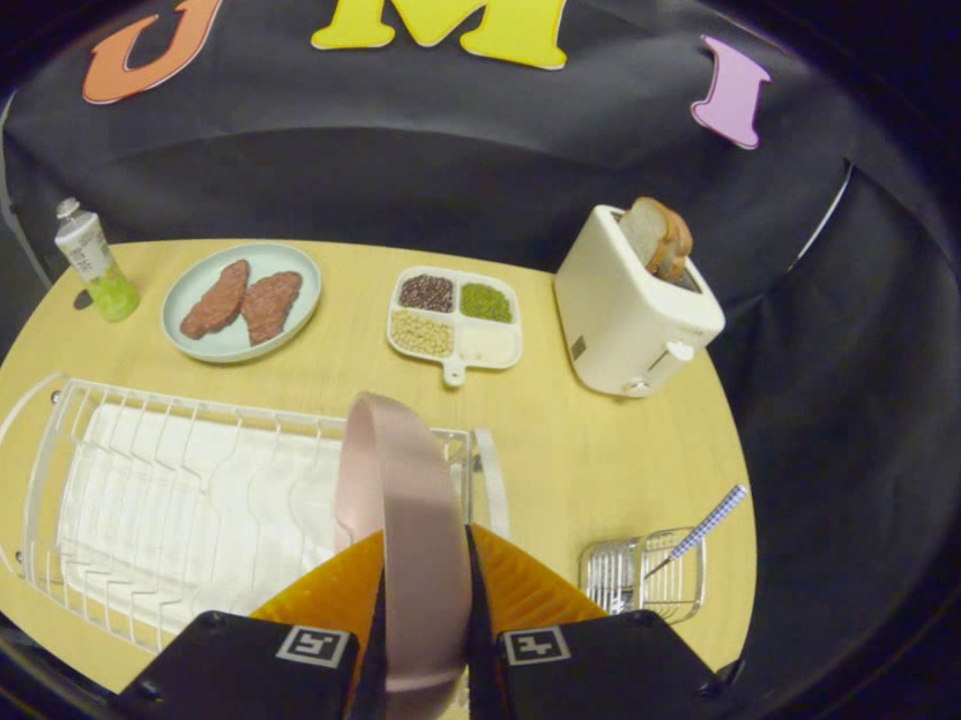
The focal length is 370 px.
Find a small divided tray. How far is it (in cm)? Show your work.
Pixel: (476, 342)
Endpoints: (388, 319), (522, 338)
Size in the image = sqrt((522 - 388)^2 + (338 - 319)^2) = 135 px
Real size ≈ 17.1 cm
Distance = focal length * real size / size in the image = 370 * 17.1 / 135 = 46.9 cm
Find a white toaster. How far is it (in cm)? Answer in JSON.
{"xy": [640, 322], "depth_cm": 32.8}
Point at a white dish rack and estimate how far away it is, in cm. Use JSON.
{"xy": [178, 524], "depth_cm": 25.9}
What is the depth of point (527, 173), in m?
0.48
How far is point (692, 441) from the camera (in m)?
0.43
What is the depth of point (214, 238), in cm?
54.7
